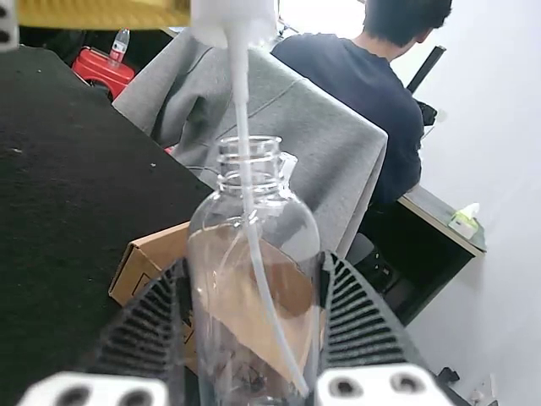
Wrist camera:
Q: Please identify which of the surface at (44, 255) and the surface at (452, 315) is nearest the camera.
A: The surface at (44, 255)
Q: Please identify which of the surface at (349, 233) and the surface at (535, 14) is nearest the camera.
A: The surface at (349, 233)
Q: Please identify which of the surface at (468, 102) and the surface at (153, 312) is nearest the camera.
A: The surface at (153, 312)
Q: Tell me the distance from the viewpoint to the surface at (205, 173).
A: Around 0.691m
